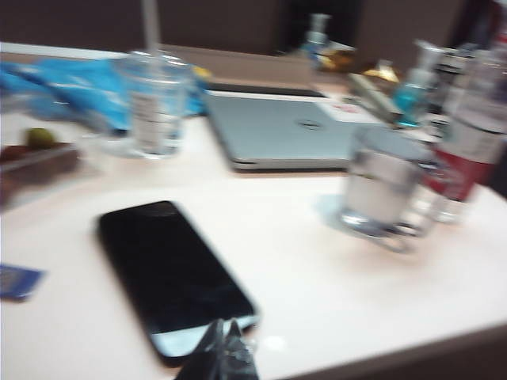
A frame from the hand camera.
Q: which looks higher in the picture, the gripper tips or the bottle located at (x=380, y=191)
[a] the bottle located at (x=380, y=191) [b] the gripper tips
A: [a] the bottle located at (x=380, y=191)
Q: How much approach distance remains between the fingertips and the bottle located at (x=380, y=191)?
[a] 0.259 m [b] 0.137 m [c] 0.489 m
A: [a] 0.259 m
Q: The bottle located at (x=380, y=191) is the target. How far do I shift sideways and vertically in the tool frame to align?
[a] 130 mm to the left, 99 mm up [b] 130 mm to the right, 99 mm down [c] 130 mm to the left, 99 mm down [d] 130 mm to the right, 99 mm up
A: [b] 130 mm to the right, 99 mm down
